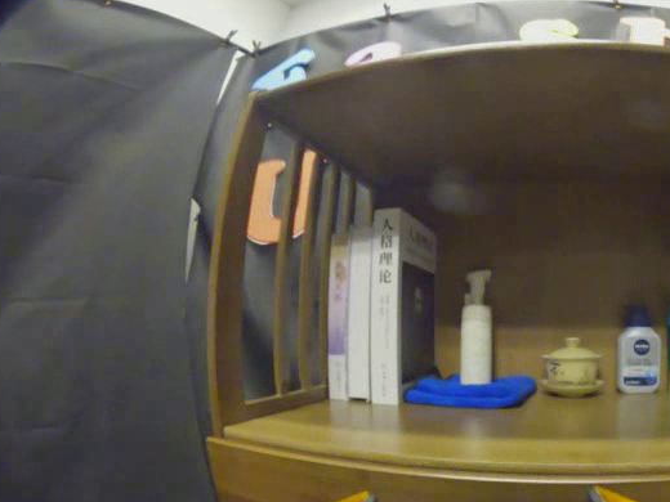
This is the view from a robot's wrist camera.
[request] What's the distance to the folded blue cloth at pixel (470, 390) from the camera position? A rough figure will do. Tell me briefly.
[reply] Close to 17 inches.
[request] please estimate depth for the spot at (420, 138)
A rough figure will do. Answer in a sentence.
[reply] The camera is 20 inches from the spot at (420, 138).
[request] If I drew a straight line from the folded blue cloth at pixel (470, 390) to the spot at (420, 138), how long would it be? A rough figure will do. Tell me briefly.
[reply] Roughly 14 inches.
[request] Find the depth of the small lidded cup at pixel (571, 364). A rough figure will do. Tell me briefly.
[reply] Looks like 17 inches.
